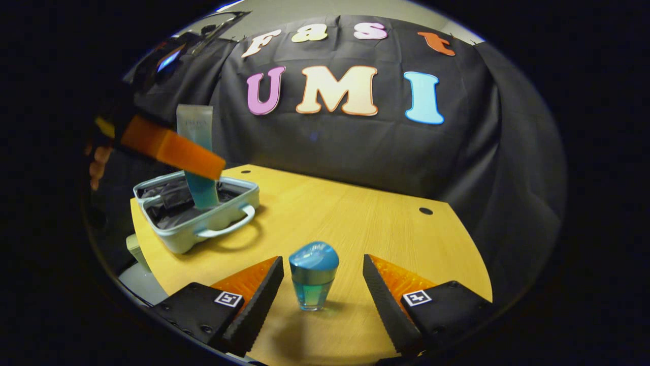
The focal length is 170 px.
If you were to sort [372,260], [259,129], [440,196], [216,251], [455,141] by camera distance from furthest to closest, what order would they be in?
1. [259,129]
2. [440,196]
3. [455,141]
4. [216,251]
5. [372,260]

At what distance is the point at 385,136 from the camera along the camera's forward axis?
65.2 centimetres

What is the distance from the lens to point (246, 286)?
8.6 centimetres

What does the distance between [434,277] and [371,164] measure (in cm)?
58.0

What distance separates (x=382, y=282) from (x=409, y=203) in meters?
0.583

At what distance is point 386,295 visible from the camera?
0.079 meters

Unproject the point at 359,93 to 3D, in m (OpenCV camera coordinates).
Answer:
(0.157, -0.488, 0.626)

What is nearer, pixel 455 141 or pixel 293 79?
pixel 455 141

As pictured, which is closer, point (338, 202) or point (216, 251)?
point (216, 251)

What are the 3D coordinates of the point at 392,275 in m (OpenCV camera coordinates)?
(0.054, 0.080, 0.105)

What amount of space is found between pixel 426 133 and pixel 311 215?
2.053ft

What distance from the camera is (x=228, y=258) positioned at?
0.263m

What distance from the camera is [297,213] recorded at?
0.474 metres

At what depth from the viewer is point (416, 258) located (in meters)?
0.302

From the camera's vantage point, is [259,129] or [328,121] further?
[259,129]

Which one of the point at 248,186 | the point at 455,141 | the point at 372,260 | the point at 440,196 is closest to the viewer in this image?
the point at 372,260

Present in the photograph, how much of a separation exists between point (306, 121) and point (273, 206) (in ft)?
1.618

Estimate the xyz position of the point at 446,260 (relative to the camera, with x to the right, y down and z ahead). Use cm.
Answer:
(30.1, 20.5, 28.3)

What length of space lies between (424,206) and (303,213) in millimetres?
484

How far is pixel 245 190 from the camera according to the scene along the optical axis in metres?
0.452

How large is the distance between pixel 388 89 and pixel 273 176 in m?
0.729

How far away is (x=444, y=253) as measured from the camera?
1.010ft

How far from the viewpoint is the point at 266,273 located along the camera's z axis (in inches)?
4.34
